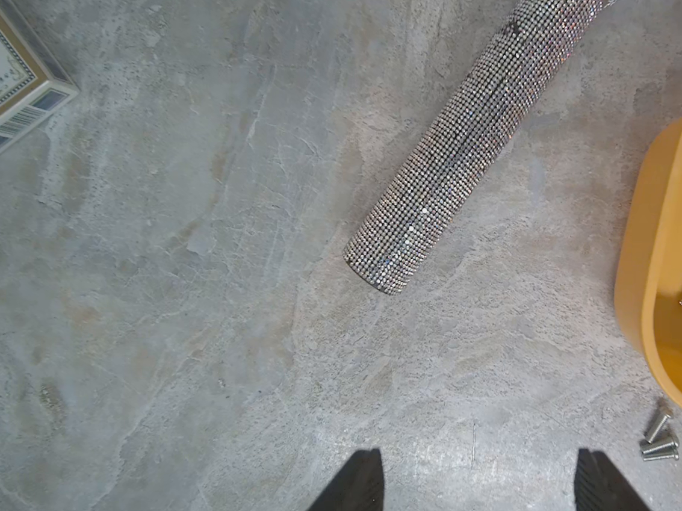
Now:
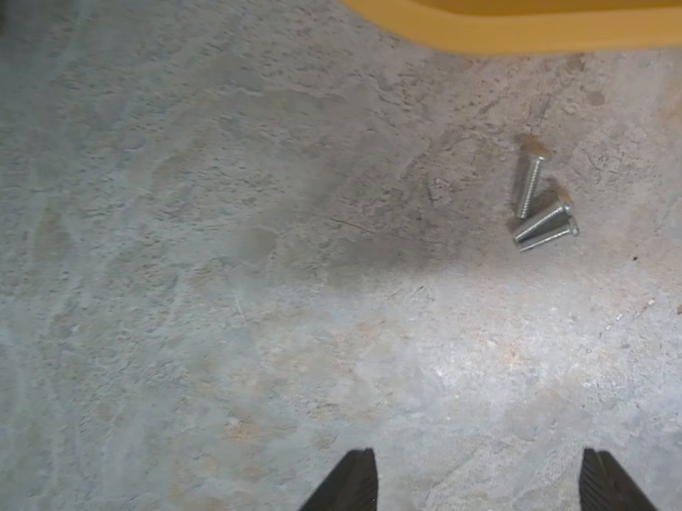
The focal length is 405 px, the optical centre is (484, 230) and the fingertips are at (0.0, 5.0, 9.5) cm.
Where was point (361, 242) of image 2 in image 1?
[557, 431]
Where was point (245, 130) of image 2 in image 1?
[516, 355]
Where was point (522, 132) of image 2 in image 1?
[658, 395]
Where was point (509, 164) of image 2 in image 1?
[647, 410]
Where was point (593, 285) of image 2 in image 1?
[675, 487]
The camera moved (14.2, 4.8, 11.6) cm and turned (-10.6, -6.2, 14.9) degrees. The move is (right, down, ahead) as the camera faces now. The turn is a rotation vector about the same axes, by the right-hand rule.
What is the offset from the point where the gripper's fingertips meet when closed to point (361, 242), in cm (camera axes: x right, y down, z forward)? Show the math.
In image 1: (557, 431)
Lens distortion: small
With the camera's turn undone = (557, 431) rotated by (10.6, 6.2, -14.9) degrees = (635, 320)
Disparity in x = 635 − 361 = 274 px
Pixels from centre = 635 − 484 = 151 px
Depth = (focal length × move right − pixels from centre × move ahead) ÷ disparity = (405 × 14.2 − 151 × 11.6) ÷ 274 = (5751 − 1751.6) ÷ 274 = 3999.4 ÷ 274 = 14.6 cm
Right of the camera = (x − centre x) × depth ÷ focal length = (361 − 484) × 14.6 ÷ 405 = -4.4 cm
Down from the camera = (y − centre y) × depth ÷ focal length = (242 − 230) × 14.6 ÷ 405 = 0.4 cm
From the fingertips = (right, down, depth) − fingertips = (-4.4, 0.4, 14.6) − (0.0, 5.0, 9.5) = (-4.4, -4.6, 5.1) cm
Between the fingers? no
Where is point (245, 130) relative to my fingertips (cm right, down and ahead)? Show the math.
In image 1: (516, 355)
Lens distortion: small
With the camera's turn undone = (516, 355) rotated by (10.6, 6.2, -14.9) degrees = (579, 261)
Disparity in x = 579 − 245 = 334 px
Pixels from centre = 579 − 484 = 95 px
Depth = (focal length × move right − pixels from centre × move ahead) ÷ disparity = (405 × 14.2 − 95 × 11.6) ÷ 334 = (5751 − 1102) ÷ 334 = 4649 ÷ 334 = 13.9 cm
Right of the camera = (x − centre x) × depth ÷ focal length = (245 − 484) × 13.9 ÷ 405 = -8.2 cm
Down from the camera = (y − centre y) × depth ÷ focal length = (130 − 230) × 13.9 ÷ 405 = -3.4 cm
From the fingertips = (right, down, depth) − fingertips = (-8.2, -3.4, 13.9) − (0.0, 5.0, 9.5) = (-8.2, -8.4, 4.4) cm
Between the fingers? no
